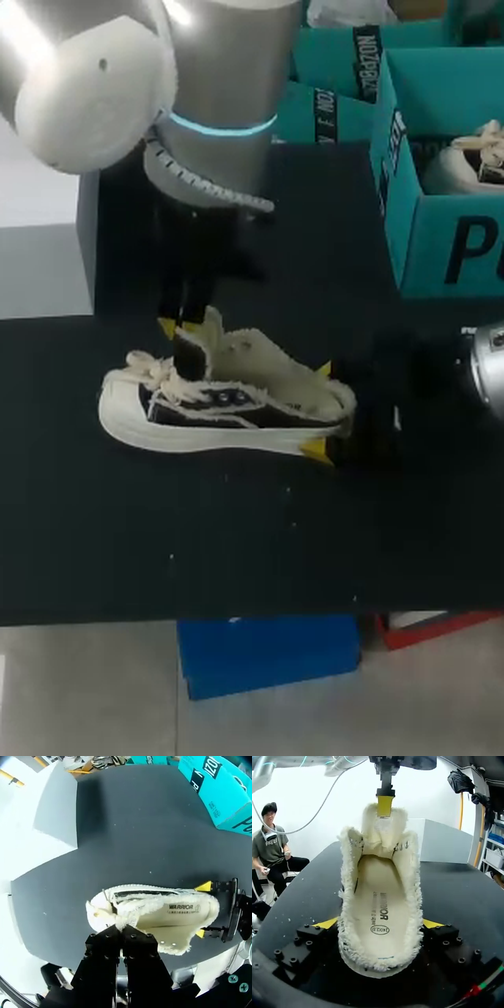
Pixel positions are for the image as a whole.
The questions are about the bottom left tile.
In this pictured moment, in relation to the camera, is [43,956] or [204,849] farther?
[43,956]

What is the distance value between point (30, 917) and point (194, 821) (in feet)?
1.949

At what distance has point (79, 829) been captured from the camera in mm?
248

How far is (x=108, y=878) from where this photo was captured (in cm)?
23.8

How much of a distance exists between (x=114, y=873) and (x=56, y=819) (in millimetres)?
171

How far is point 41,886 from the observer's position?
26.5 centimetres

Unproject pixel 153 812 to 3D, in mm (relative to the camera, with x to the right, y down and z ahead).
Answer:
(67, -169, 224)

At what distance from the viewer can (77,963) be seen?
25.3cm

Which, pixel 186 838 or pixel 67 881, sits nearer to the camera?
pixel 186 838

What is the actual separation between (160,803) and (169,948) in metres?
0.310

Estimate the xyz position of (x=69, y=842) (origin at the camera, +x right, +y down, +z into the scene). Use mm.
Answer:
(-121, -87, 206)

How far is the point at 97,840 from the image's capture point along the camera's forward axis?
0.794 feet

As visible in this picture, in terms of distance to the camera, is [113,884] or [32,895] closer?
[113,884]

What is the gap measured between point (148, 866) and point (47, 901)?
11.46 inches

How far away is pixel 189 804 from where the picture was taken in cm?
20.8

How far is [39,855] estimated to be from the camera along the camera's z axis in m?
0.191

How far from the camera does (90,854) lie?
0.801 feet
